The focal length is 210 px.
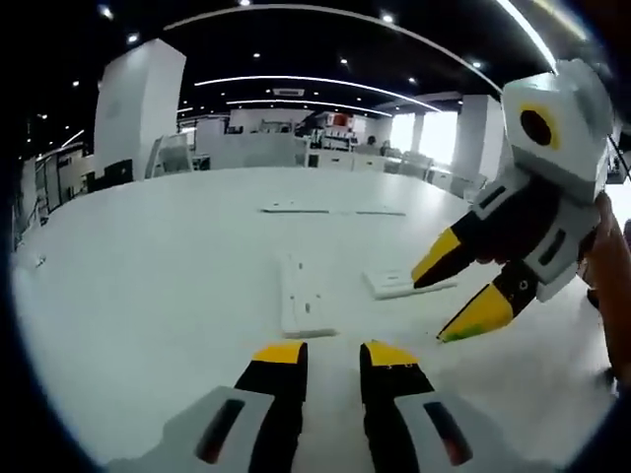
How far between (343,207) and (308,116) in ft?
18.927

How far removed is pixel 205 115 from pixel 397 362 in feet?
21.596

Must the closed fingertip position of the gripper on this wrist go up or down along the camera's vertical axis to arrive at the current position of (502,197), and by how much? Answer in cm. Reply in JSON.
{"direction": "up", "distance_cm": 8.4}

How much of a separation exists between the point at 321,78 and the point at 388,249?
15.823 feet

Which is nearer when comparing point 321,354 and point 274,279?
point 321,354

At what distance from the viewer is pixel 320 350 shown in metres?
0.137

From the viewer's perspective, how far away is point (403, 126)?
5.130 metres

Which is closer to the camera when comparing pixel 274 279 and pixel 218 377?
pixel 218 377

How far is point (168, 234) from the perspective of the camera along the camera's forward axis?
262 millimetres

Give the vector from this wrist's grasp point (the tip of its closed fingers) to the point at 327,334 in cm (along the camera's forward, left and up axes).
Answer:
(2.6, -0.2, -1.9)

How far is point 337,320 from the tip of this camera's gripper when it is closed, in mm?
43

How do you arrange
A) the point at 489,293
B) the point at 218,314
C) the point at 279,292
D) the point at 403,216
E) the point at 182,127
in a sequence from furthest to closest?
the point at 182,127 > the point at 403,216 > the point at 279,292 > the point at 218,314 > the point at 489,293

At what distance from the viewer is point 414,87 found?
3490 millimetres

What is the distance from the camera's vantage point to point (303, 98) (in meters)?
4.806

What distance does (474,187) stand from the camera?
2650mm

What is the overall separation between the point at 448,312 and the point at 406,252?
0.386 feet

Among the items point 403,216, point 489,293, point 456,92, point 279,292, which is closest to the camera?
point 489,293

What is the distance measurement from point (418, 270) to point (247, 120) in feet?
21.172

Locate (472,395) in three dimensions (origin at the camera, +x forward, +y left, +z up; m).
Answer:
(0.093, -0.107, -0.111)

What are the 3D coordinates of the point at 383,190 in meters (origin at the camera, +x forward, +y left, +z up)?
(0.620, -0.172, 0.172)

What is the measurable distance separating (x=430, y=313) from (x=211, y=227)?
0.325 meters

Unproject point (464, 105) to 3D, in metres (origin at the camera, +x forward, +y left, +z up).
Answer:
(2.813, -2.797, 2.853)

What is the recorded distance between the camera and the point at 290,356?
0.088 m

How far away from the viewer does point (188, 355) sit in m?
0.111

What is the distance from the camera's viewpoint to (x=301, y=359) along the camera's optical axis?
0.289ft

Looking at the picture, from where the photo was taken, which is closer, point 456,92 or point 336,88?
point 456,92

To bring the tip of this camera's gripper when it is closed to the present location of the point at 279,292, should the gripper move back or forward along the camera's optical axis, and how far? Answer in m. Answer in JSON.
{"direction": "forward", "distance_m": 0.064}
